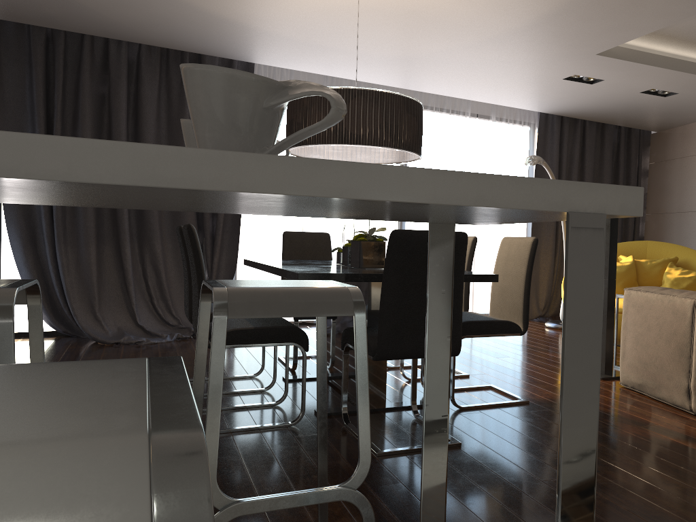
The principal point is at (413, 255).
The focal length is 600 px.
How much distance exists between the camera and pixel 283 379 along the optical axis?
12.6 ft

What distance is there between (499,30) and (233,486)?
11.8ft

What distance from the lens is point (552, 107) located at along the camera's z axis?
6.82 meters

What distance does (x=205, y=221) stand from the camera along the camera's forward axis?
5.58m

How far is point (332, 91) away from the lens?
2.45 ft

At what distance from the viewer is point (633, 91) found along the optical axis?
6.03 m

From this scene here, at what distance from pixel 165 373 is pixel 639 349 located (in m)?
3.60

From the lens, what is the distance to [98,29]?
4.69 meters

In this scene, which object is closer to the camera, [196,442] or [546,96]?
[196,442]

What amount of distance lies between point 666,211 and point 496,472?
641 cm

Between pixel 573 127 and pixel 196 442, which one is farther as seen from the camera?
pixel 573 127

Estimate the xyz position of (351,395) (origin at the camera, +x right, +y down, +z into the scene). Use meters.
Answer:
(-0.36, 0.80, 3.39)

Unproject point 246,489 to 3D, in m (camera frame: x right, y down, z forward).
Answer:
(-0.61, 0.85, 2.16)

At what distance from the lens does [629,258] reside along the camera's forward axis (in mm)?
6097

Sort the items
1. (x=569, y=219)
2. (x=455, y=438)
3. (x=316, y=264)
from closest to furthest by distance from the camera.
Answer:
(x=569, y=219) → (x=455, y=438) → (x=316, y=264)

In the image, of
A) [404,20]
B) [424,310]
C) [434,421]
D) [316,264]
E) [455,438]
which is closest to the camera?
[434,421]

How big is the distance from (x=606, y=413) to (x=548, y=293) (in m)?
4.14

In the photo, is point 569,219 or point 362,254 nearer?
point 569,219

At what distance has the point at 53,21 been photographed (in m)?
4.54

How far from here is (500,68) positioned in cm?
540

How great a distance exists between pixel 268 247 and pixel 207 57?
188cm

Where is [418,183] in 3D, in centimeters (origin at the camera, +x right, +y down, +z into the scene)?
(1, -8, 69)

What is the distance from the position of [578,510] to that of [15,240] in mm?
5403
